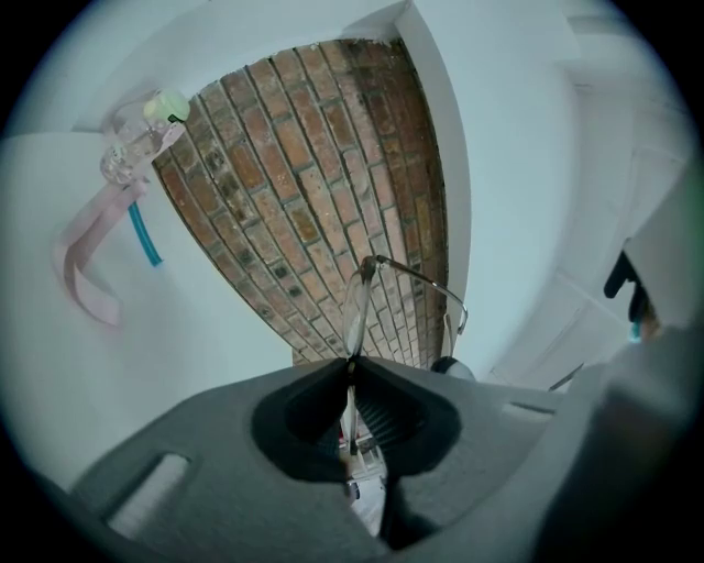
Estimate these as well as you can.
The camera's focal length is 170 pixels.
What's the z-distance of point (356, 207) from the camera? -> 42.0 centimeters
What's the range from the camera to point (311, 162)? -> 33.0 centimeters
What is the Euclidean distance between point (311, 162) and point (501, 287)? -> 86.0 centimeters
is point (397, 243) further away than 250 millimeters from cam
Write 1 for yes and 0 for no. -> 1
